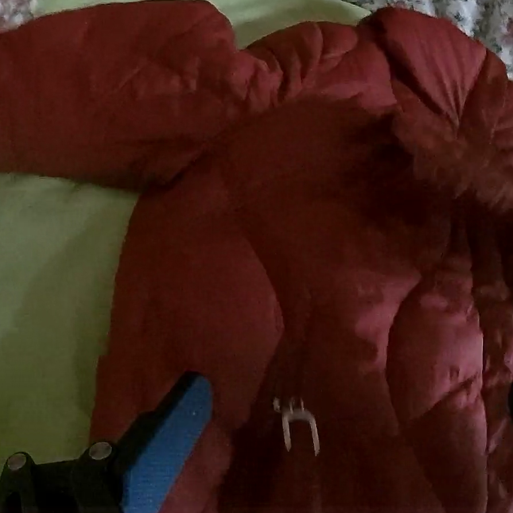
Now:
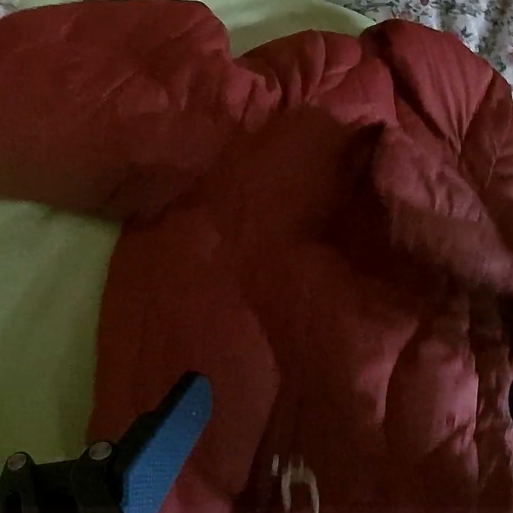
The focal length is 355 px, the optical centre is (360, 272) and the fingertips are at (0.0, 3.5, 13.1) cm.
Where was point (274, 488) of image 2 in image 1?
[275, 424]
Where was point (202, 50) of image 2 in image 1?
[210, 39]
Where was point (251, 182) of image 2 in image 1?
[256, 151]
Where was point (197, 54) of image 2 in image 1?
[205, 43]
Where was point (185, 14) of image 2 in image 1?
[192, 12]
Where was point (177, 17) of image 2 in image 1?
[184, 15]
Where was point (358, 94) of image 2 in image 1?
[354, 75]
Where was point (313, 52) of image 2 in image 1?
[311, 40]
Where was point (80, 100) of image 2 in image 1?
[98, 88]
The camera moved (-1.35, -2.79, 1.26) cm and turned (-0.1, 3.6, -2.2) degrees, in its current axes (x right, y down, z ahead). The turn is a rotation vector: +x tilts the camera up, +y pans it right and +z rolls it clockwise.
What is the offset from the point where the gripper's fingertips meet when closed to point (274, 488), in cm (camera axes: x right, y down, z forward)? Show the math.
Match in image 1: (275, 424)
Lens distortion: too large to triangulate
Estimated depth ~ 14.1 cm
Right of the camera ~ -4.0 cm
Down from the camera ~ 10.2 cm
From the fingertips = (right, down, depth) - fingertips = (-4.0, 10.2, 14.1) - (0.0, 3.5, 13.1) = (-4.0, 6.7, 1.0) cm
Would the fingertips close on that exact spot? no
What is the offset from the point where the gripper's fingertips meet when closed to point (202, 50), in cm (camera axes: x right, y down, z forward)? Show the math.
Match in image 1: (210, 39)
Lens distortion: too large to triangulate
Estimated depth ~ 17.1 cm
Right of the camera ~ -9.7 cm
Down from the camera ~ -13.7 cm
From the fingertips = (right, down, depth) - fingertips = (-9.7, -13.7, 17.1) - (0.0, 3.5, 13.1) = (-9.7, -17.2, 4.0) cm
Would the fingertips close on that exact spot? no
